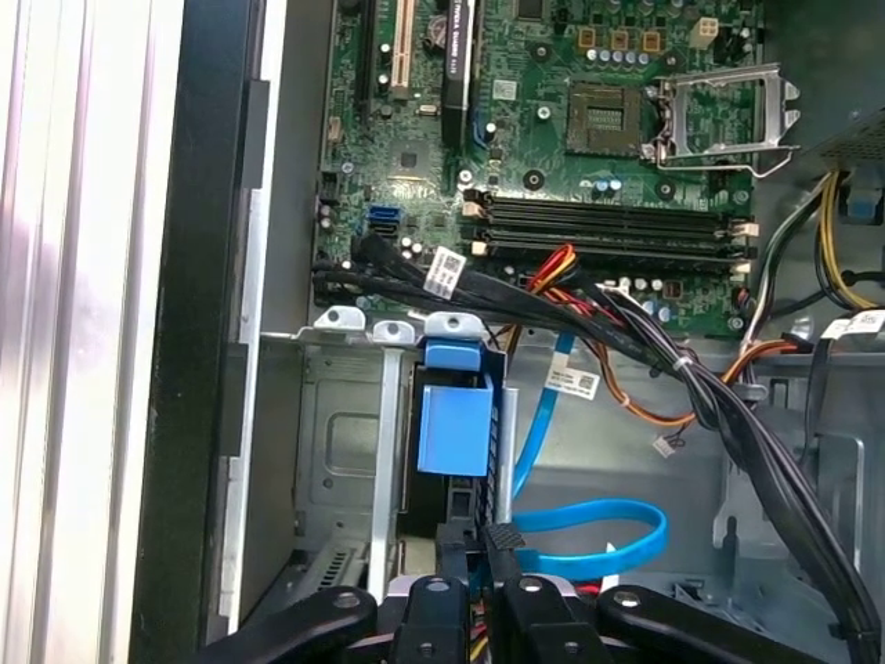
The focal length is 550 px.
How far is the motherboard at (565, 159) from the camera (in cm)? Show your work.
Actual span ≈ 23.4 cm
Opposite edges: (322, 148), (751, 169)
Apparent span = √((751 - 322)² + (169 - 148)²) = 430 px
Depth = focal length · actual span / apparent span = 550 · 23.4 / 430 = 29.9 cm
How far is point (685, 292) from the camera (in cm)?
30.7
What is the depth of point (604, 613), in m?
0.11
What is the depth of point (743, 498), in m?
0.26
